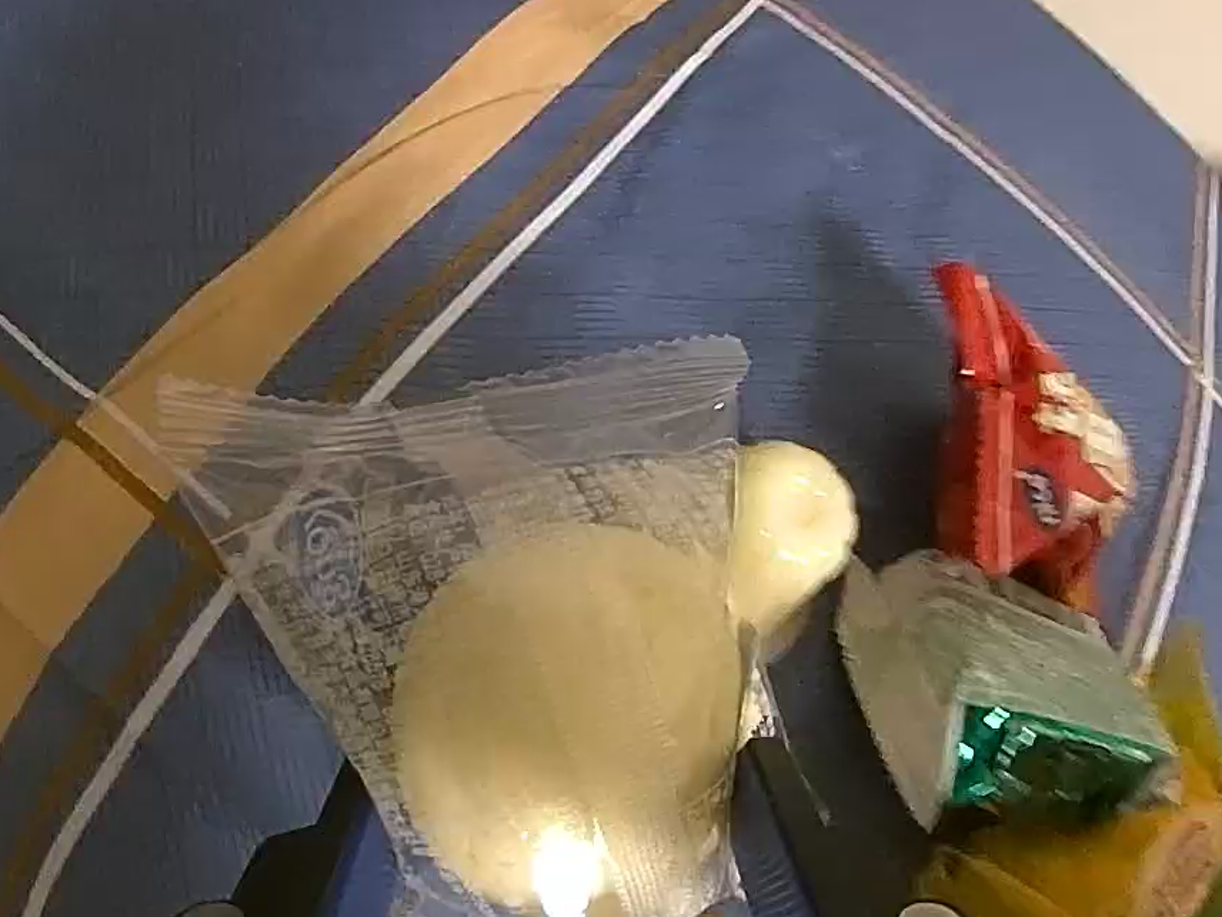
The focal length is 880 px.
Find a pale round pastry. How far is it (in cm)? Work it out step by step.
Position in the image: (567, 679)
Opposite edges: (542, 914), (585, 525)
Span in the image = √((585 - 542)² + (914 - 525)²) = 391 px
True span ≈ 4.9 cm
Distance from the camera = focal length · true span / span in the image = 880 · 4.9 / 391 = 11.0 cm
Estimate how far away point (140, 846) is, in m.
0.133
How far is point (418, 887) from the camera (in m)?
0.103
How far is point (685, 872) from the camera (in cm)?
10.7
